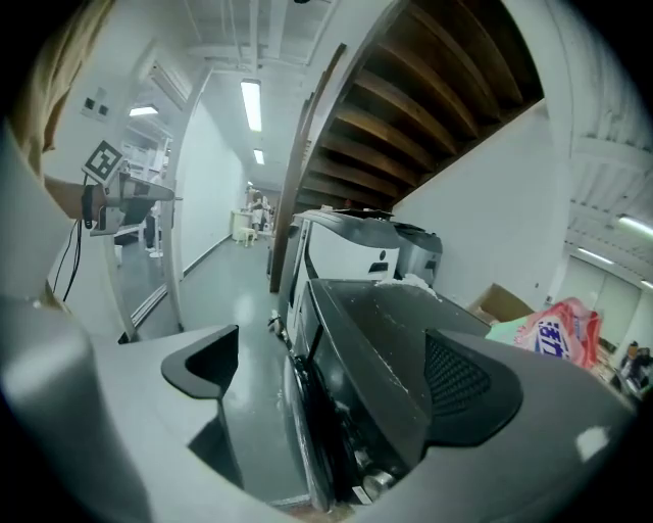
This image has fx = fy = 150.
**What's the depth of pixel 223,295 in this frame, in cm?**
Pixel 223,295 sits about 151 centimetres away.

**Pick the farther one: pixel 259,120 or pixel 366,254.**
Pixel 259,120, by depth.

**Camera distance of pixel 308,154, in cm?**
123 centimetres.

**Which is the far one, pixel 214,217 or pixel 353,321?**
That's pixel 214,217.

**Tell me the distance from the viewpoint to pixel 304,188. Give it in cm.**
The camera is 160 centimetres from pixel 304,188.

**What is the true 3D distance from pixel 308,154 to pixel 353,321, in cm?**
140 centimetres or so.

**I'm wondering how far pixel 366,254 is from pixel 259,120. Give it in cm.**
~227 centimetres

